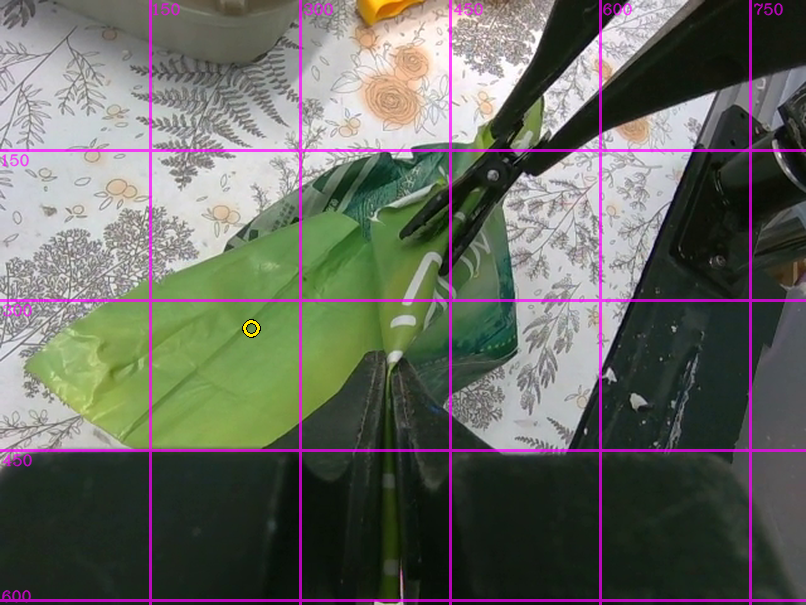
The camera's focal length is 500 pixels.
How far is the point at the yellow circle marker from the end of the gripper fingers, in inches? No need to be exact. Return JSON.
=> {"answer_in": 2}
